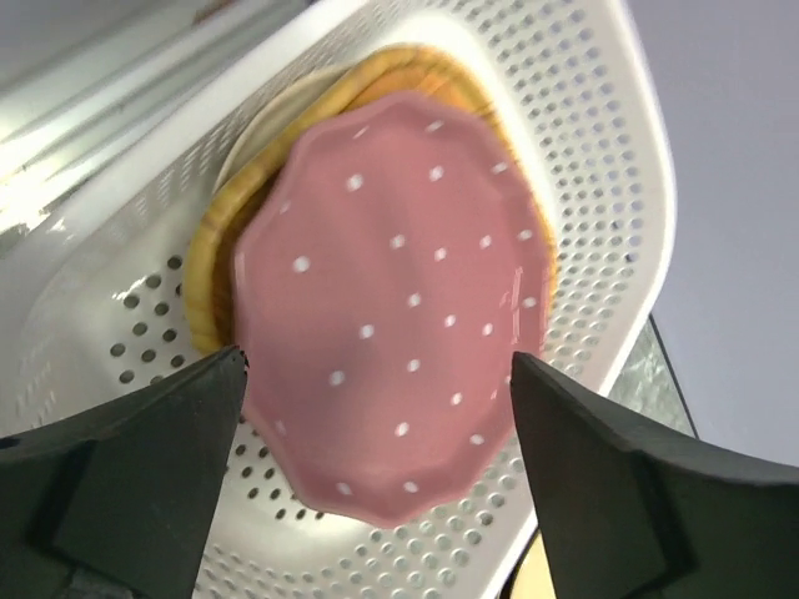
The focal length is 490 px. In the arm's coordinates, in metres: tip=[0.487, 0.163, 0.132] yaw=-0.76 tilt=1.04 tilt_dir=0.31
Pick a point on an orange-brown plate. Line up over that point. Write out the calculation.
Orange-brown plate: pixel (209, 256)
Spot straight below the gripper: (287, 343)
Gap right in the picture ≈ -0.030 m
Gap up in the picture ≈ 0.034 m
Picture right, in the arm's axes = (cos(yaw), sin(yaw)) = (cos(-0.76), sin(-0.76)) = (0.725, -0.689)
Picture up, in the arm's axes = (-sin(yaw), cos(yaw)) = (0.689, 0.725)
Move = gap right · picture right + gap up · picture up = -0.030 · (0.725, -0.689) + 0.034 · (0.689, 0.725) = (0.002, 0.045) m
Goal = tip + move = (0.487, 0.163) + (0.002, 0.045) = (0.489, 0.208) m
Length of the move = √(0.002² + 0.045²) = 0.045 m
Lined up to begin with (within 0.02 m)? 0.045 ≥ 0.02, so no
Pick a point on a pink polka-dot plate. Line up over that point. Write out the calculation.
Pink polka-dot plate: pixel (393, 312)
Spot straight below the gripper: (287, 343)
Gap right in the picture ≈ 0.055 m
Gap up in the picture ≈ 0.011 m
Picture right, in the arm's axes = (cos(yaw), sin(yaw)) = (cos(-0.76), sin(-0.76)) = (0.725, -0.689)
Picture up, in the arm's axes = (-sin(yaw), cos(yaw)) = (0.689, 0.725)
Move = gap right · picture right + gap up · picture up = 0.055 · (0.725, -0.689) + 0.011 · (0.689, 0.725) = (0.047, -0.030) m
Goal = tip + move = (0.487, 0.163) + (0.047, -0.030) = (0.534, 0.133) m
Length of the move = √(0.047² + (-0.030)²) = 0.056 m
Lined up to begin with (within 0.02 m)? 0.056 ≥ 0.02, so no
